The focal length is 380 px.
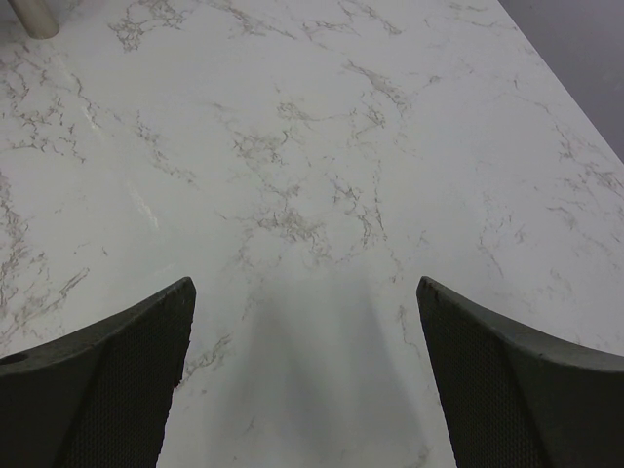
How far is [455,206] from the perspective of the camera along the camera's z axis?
253 mm

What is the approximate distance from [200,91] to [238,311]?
185 mm

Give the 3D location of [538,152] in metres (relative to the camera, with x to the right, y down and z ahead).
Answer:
(0.172, -0.062, 0.284)

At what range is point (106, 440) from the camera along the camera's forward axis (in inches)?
3.33

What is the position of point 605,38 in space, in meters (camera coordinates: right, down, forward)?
(0.252, -0.167, 0.322)

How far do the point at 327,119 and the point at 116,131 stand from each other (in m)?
0.153

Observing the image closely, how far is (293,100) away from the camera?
29.8 centimetres

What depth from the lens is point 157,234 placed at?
0.229 m

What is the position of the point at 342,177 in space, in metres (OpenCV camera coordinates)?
(0.022, -0.039, 0.260)

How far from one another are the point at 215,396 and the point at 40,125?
232 millimetres

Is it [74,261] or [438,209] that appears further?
[438,209]

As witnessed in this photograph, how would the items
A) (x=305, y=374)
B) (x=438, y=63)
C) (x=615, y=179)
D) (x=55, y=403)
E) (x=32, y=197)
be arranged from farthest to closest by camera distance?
(x=438, y=63) > (x=615, y=179) > (x=32, y=197) > (x=305, y=374) > (x=55, y=403)

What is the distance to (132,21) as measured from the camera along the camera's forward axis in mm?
341

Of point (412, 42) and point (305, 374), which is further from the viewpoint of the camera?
point (412, 42)

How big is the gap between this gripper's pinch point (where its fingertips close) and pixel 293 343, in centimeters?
6.3

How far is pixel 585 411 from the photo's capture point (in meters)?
0.059

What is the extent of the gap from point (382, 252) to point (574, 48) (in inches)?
11.47

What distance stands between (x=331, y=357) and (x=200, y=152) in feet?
0.536

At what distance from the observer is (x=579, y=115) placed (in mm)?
308

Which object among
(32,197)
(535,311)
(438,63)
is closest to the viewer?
(535,311)

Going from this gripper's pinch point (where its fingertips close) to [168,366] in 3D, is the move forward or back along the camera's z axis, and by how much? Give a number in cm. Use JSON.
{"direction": "back", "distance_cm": 2.9}

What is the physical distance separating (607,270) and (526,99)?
15.8 centimetres

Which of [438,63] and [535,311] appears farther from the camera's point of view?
[438,63]

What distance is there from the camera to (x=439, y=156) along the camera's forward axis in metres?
0.275

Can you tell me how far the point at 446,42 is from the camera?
352 millimetres

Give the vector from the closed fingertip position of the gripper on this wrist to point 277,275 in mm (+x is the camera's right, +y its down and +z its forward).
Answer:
(-17, 3, 71)

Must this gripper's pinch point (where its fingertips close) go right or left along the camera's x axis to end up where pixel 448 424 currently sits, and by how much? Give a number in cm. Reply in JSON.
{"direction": "right", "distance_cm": 4.5}
